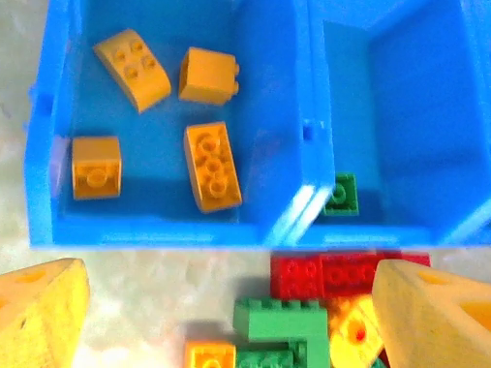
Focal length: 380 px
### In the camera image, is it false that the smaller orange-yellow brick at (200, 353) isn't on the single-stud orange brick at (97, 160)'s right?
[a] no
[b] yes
b

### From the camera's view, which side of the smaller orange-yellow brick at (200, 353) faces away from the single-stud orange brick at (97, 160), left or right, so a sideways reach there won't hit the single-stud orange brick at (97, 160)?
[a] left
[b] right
b

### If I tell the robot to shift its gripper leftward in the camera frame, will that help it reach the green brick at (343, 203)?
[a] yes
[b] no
b

